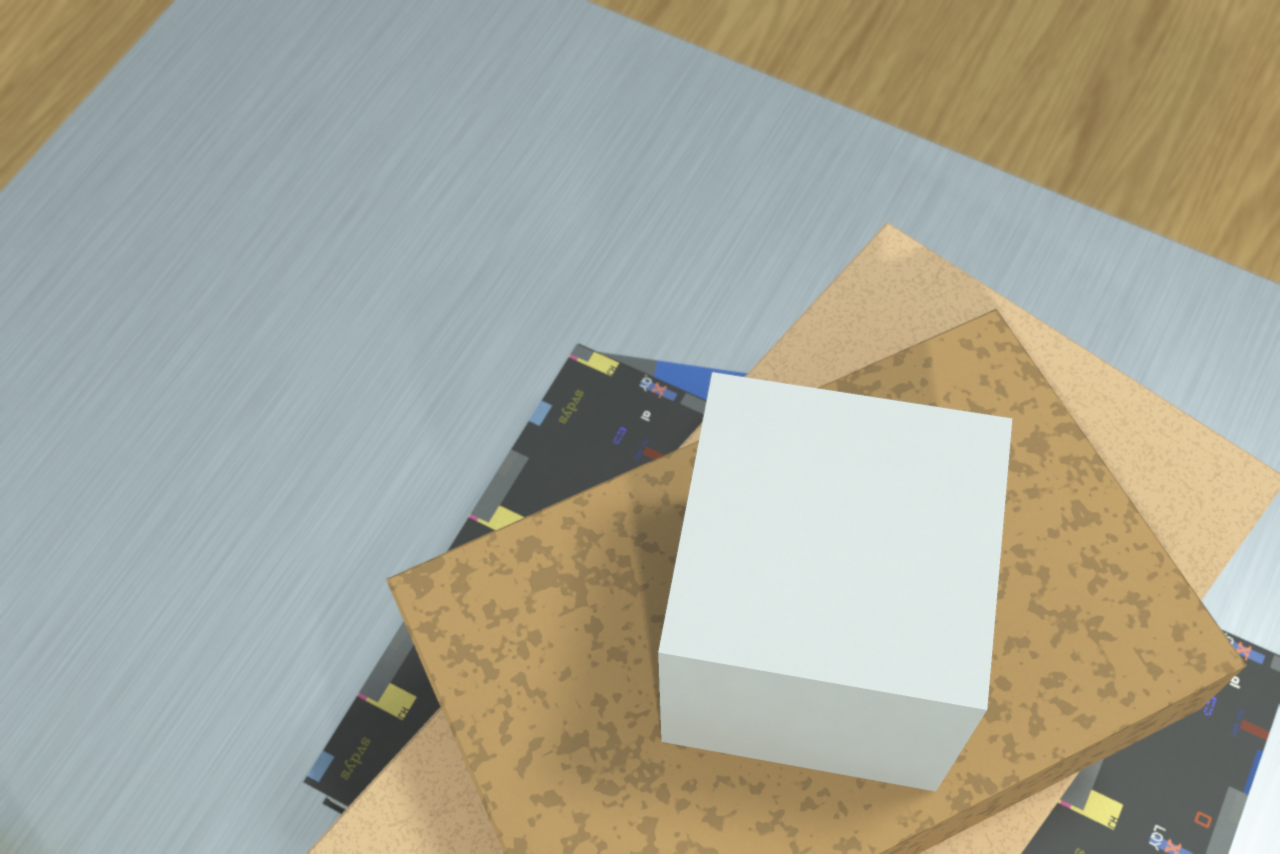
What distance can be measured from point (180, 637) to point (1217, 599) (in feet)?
0.94

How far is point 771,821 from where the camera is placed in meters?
0.28

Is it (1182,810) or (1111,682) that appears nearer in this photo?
(1111,682)

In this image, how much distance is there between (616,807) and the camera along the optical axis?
11.05 inches

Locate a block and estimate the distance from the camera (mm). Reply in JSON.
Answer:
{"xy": [835, 582], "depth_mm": 245}

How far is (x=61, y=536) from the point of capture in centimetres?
43.1

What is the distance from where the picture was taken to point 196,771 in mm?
398

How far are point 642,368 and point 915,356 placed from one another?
0.13 m

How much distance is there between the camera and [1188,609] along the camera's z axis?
296mm

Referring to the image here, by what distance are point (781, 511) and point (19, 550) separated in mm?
270

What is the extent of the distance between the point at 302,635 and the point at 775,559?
0.682 feet

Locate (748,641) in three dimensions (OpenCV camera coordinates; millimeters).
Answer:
(17, 34, 240)

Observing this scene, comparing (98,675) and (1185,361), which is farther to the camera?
(1185,361)

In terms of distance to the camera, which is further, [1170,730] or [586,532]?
[1170,730]

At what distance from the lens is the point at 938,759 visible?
0.26 m

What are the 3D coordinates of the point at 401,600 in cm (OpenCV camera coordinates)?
(-4.8, 3.5, 30.1)

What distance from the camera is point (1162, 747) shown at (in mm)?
360

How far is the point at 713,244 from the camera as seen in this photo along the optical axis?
472 mm
